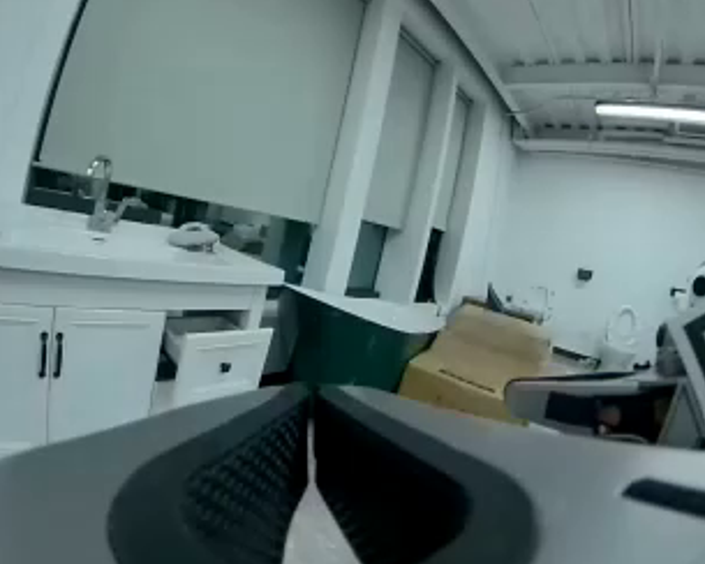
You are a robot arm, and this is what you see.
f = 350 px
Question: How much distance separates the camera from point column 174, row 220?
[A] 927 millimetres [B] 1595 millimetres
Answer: B

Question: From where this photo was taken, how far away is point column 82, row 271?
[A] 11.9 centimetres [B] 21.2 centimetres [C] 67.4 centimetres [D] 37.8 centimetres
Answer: C

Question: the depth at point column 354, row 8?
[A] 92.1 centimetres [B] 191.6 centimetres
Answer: B

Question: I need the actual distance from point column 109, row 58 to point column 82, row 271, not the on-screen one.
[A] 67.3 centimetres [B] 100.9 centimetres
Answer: B

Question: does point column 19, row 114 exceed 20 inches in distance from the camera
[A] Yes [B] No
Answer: A

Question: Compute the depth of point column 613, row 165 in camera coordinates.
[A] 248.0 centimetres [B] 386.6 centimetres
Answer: B

